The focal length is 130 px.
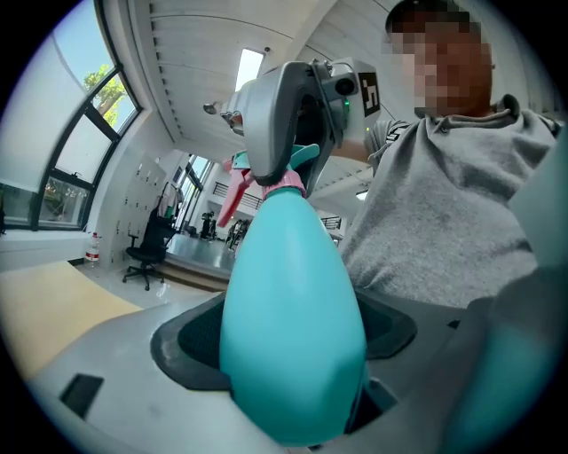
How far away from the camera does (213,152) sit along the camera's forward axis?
2.626 m

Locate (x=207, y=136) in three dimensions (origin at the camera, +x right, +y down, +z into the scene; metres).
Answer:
(-1.678, -1.893, 2.258)

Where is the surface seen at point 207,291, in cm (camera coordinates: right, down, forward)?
(-154.6, 126.7, 222.2)

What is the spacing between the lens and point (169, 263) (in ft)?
7.077

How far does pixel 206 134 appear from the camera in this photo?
219.9 cm

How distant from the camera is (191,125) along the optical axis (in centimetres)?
196.4

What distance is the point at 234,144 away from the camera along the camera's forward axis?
2.379m

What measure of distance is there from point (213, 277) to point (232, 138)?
2.835 m

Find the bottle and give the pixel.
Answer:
[292, 328]

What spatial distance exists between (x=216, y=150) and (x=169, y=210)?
72.54 inches

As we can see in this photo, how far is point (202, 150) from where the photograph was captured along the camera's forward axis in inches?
100.94

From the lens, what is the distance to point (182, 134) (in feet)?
7.386

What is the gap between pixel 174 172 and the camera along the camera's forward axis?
9.358 ft
